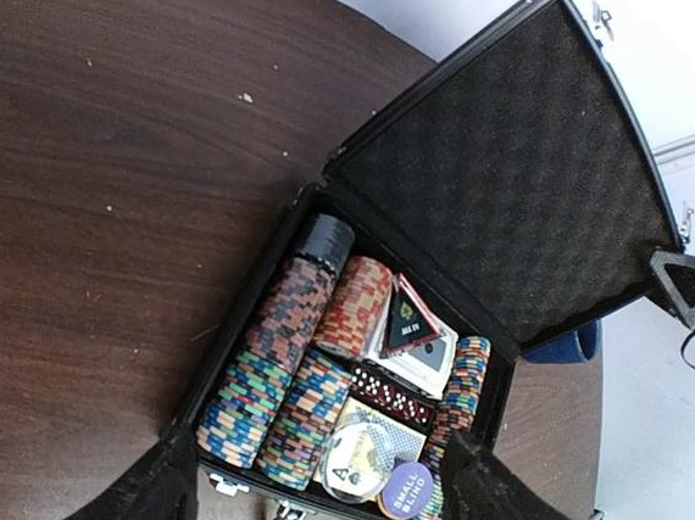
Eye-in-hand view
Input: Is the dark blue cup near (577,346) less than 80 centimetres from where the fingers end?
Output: Yep.
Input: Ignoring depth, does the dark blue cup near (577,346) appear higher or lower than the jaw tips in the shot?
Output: Higher.
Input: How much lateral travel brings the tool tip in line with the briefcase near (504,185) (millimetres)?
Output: 135 millimetres to the right.
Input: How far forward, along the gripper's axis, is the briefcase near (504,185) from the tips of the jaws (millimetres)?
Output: 208 millimetres.
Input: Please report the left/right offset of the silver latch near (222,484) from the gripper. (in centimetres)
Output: 5.6 centimetres to the left.
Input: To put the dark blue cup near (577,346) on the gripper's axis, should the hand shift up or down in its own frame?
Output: Down.
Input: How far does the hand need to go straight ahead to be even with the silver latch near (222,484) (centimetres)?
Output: 6.7 centimetres.
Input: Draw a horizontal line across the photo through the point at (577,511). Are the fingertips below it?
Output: Nope.
